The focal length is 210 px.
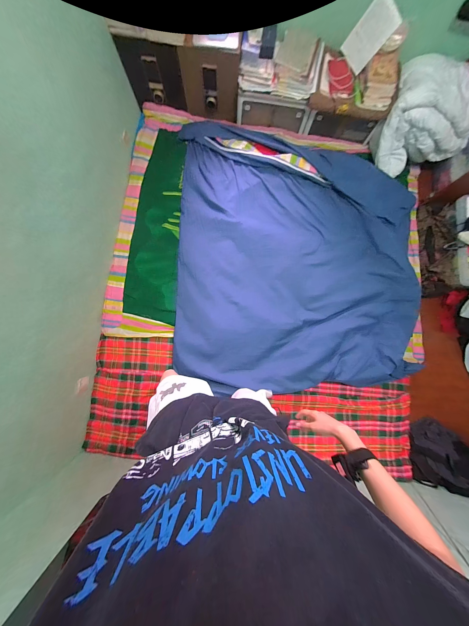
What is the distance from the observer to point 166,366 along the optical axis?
4.490 feet

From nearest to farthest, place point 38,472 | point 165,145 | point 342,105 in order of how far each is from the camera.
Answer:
point 38,472
point 342,105
point 165,145

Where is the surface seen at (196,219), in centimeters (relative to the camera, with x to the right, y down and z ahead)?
(-26.3, -64.8, 142.7)

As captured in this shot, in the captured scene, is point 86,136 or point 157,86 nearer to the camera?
point 86,136

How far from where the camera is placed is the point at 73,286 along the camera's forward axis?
1.157m

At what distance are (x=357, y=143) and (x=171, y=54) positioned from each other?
1.336m

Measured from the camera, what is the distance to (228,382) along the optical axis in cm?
127.5

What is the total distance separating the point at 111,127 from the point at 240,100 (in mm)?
845

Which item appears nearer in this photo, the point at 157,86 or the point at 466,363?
the point at 157,86

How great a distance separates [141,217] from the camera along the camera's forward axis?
1482 mm

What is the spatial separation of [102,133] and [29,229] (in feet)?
2.625

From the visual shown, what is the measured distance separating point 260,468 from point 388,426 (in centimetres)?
161.2

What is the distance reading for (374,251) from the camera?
1435 millimetres

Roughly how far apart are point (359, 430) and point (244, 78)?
2.350 m

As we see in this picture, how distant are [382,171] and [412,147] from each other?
0.594 ft

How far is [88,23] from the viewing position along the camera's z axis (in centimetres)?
99.6

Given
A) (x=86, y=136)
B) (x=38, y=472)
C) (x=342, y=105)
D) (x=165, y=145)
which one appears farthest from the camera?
(x=165, y=145)

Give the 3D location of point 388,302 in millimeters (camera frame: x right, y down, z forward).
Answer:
(1024, -72, 1365)

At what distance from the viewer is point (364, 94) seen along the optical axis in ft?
4.110

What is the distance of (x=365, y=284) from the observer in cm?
138.8

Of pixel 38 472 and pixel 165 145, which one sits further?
pixel 165 145

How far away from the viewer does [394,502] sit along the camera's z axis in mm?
364

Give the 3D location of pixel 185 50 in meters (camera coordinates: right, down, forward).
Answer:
(-0.289, -1.530, 1.200)
